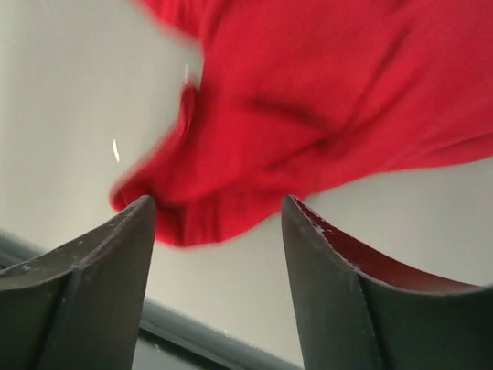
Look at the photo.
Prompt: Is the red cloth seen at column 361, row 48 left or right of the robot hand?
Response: right

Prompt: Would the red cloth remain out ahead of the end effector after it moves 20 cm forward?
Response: no

